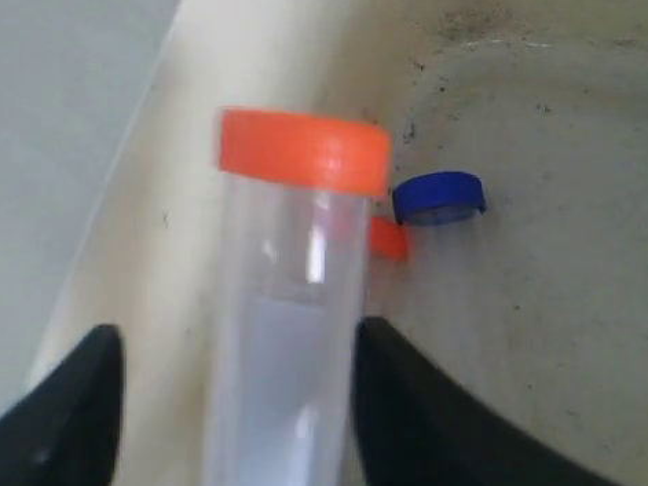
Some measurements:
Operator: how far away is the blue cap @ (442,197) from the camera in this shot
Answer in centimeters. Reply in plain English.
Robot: The depth of the blue cap @ (442,197) is 27.0 centimeters.
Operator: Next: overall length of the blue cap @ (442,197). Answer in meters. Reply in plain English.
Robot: The true length of the blue cap @ (442,197), not its pixel size, is 0.036 meters.
